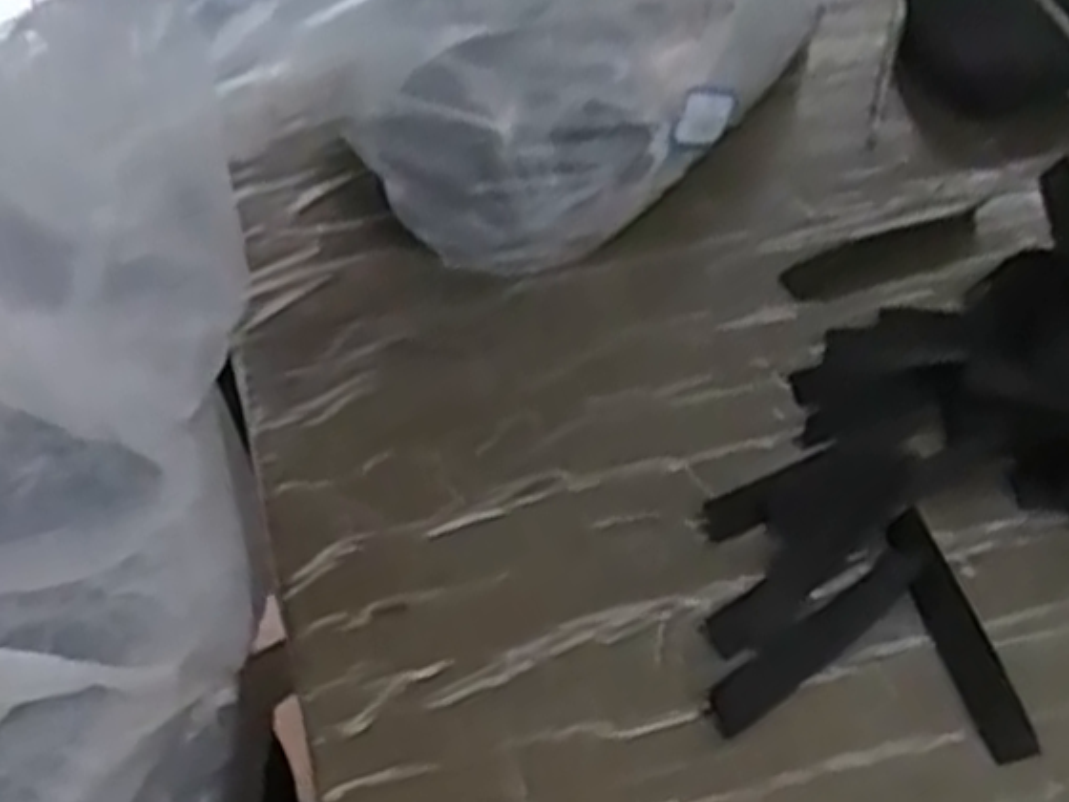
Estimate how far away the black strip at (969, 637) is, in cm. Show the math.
Edge pixels: (897, 517), (1022, 759)
Physical size ≈ 8.9 cm
Apparent size = sqrt((1022 - 897)^2 + (759 - 517)^2) = 272 px
Focal length ≈ 1330 px
Depth = focal length * physical size / apparent size = 1330 * 8.9 / 272 = 43.5 cm
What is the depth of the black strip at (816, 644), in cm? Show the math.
Edge pixels: (714, 722), (920, 559)
Physical size ≈ 8.5 cm
Apparent size = sqrt((920 - 714)^2 + (722 - 559)^2) = 263 px
Depth = focal length * physical size / apparent size = 1330 * 8.5 / 263 = 43.0 cm
